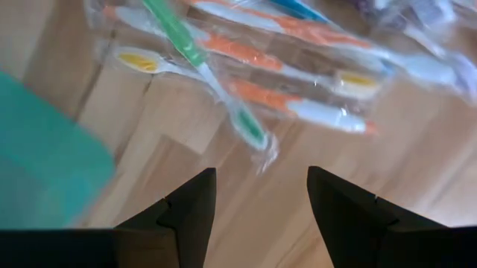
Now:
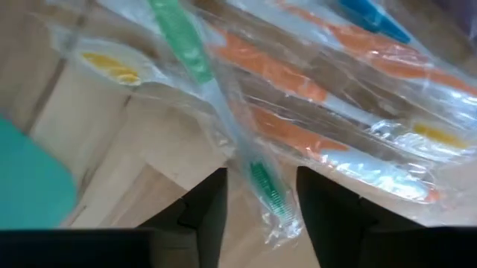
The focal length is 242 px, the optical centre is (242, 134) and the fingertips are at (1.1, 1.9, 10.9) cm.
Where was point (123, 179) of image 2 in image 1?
[146, 149]
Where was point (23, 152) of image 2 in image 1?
[73, 135]
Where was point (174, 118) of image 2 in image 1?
[181, 97]
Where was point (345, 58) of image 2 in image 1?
[290, 38]
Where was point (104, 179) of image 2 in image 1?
[134, 150]
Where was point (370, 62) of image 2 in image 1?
[303, 38]
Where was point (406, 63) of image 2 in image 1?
[326, 35]
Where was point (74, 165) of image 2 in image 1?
[111, 141]
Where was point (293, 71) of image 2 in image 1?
[257, 52]
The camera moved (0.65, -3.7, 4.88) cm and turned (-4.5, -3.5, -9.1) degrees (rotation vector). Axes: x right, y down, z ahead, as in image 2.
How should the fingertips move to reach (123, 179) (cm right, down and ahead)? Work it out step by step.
Match in image 1: (146, 149)
Lens distortion: small
Without the rotation = (146, 149) rotated by (4.5, 3.5, 9.1) degrees = (163, 116)
Disparity in y = 116 − 179 = -63 px
Pixels from centre = 116 − 134 = -18 px
Depth = (focal length × move down − pixels from centre × move ahead) ÷ disparity = (242 × (-3.7) − (-18) × 4.88) ÷ (-63) = (-895.4 − (-87.84)) ÷ (-63) = -807.56 ÷ (-63) = 12.8 cm
Right of the camera = (x − centre x) × depth ÷ focal length = (123 − 242) × 12.8 ÷ 242 = -6.3 cm
Down from the camera = (y − centre y) × depth ÷ focal length = (179 − 134) × 12.8 ÷ 242 = 2.4 cm
From the fingertips = (right, down, depth) − fingertips = (-6.3, 2.4, 12.8) − (1.1, 1.9, 10.9) = (-7.4, 0.5, 1.9) cm
If I closed now, would that point be between the fingertips? no
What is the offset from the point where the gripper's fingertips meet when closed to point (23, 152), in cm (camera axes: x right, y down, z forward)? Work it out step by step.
Match in image 1: (73, 135)
Lens distortion: small
Without the rotation = (73, 135) rotated by (4.5, 3.5, 9.1) degrees = (96, 92)
Disparity in x = 96 − 23 = 73 px
Pixels from centre = 96 − 242 = -146 px
Depth = (focal length × move right − pixels from centre × move ahead) ÷ disparity = (242 × 0.65 − (-146) × 4.88) ÷ 73 = (157.3 − (-712.48)) ÷ 73 = 869.78 ÷ 73 = 11.9 cm
Right of the camera ≈ -11.0 cm
Down from the camera ≈ 0.9 cm
From the fingertips = (right, down, depth) − fingertips = (-11.0, 0.9, 11.9) − (1.1, 1.9, 10.9) = (-12.1, -1.0, 1.0) cm
If I closed now, would that point be between the fingertips? no
